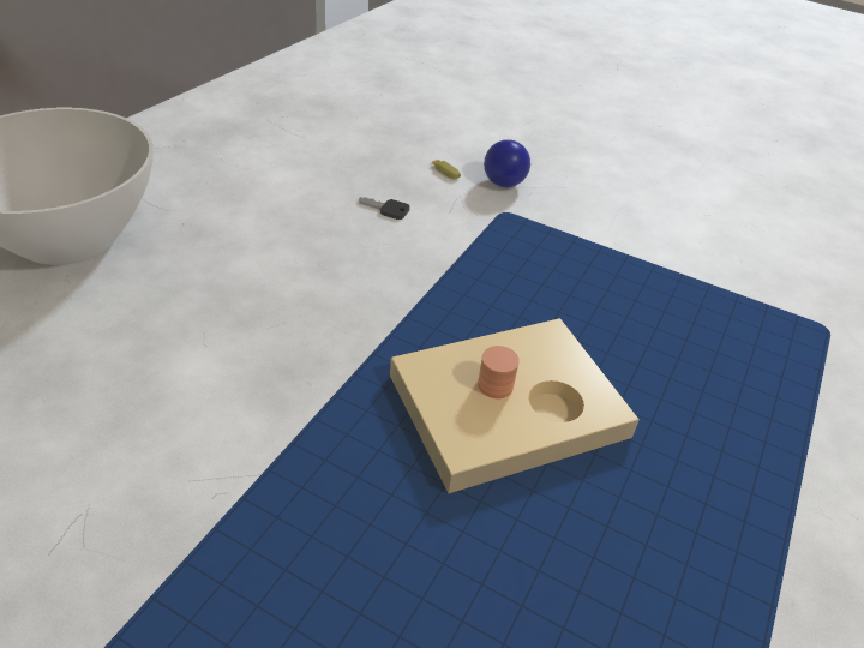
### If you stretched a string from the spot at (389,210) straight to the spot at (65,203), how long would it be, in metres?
About 0.246 m

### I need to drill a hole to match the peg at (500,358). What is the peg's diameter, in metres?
About 0.021 m

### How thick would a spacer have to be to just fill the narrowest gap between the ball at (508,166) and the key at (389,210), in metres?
About 0.076 m

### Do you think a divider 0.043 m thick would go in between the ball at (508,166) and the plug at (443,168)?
Nope

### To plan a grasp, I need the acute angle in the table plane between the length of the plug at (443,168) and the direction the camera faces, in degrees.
About 44°

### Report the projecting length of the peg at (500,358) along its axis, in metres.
About 0.022 m

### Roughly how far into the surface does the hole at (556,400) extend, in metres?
About 0.012 m

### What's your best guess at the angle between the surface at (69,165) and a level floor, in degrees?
About 58°

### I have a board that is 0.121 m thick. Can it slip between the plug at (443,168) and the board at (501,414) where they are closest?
Yep

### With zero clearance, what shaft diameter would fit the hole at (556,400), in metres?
About 0.033 m

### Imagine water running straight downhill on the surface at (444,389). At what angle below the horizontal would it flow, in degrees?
About 0°

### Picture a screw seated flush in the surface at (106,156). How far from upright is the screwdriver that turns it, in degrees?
About 62°

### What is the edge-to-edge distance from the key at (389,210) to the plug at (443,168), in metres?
About 0.060 m

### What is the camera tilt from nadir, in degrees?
About 48°

